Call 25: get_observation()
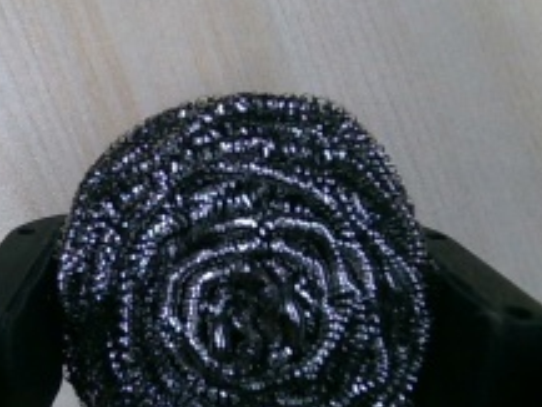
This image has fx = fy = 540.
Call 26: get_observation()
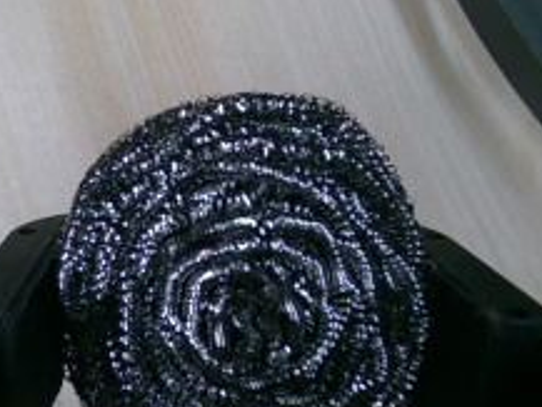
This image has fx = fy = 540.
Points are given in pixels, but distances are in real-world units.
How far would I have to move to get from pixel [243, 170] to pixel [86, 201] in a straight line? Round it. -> Around 2 cm, point to point.
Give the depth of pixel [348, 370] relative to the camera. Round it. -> That's 7 cm.
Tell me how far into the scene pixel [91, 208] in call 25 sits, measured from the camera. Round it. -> Estimated at 7 cm.
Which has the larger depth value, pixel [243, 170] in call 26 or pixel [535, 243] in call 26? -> Farther: pixel [535, 243] in call 26
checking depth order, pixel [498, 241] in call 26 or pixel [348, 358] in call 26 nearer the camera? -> Pixel [348, 358] in call 26 is the nearer one.
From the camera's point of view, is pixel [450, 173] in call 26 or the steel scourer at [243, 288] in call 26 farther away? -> Looks like pixel [450, 173] in call 26.
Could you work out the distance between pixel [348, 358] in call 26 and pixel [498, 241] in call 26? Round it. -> Close to 10 cm.
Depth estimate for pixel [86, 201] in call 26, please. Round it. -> Looks like 7 cm.
